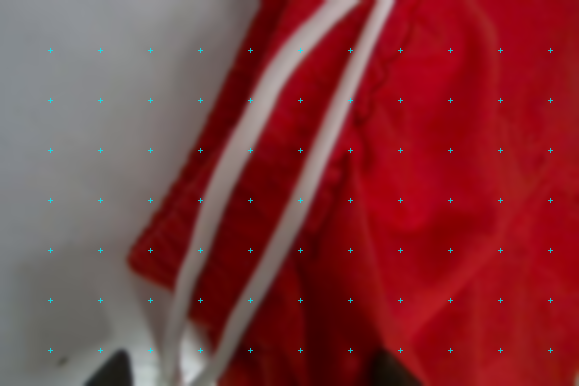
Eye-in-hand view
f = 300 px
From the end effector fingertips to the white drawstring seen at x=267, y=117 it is 7.3 centimetres.
